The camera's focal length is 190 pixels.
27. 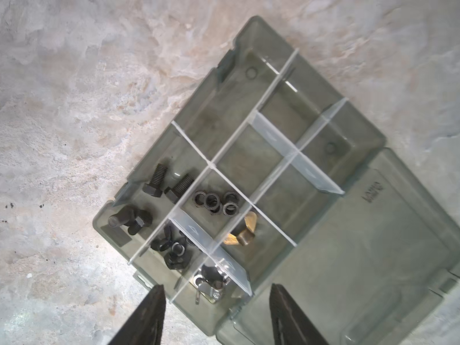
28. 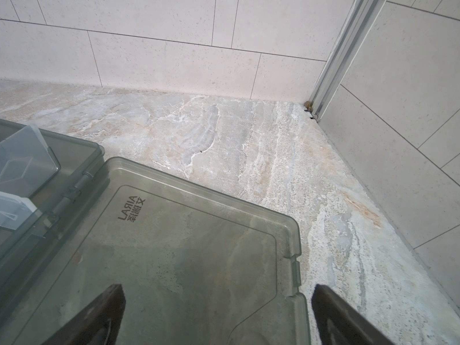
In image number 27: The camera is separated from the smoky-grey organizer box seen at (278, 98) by 0.27 m.
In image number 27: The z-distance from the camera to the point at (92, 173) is 0.27 m.
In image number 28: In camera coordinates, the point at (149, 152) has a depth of 0.26 m.
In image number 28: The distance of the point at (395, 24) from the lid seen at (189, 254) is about 0.42 m.
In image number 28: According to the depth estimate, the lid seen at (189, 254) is 0.17 m from the camera.
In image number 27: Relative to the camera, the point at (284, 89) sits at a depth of 0.27 m.
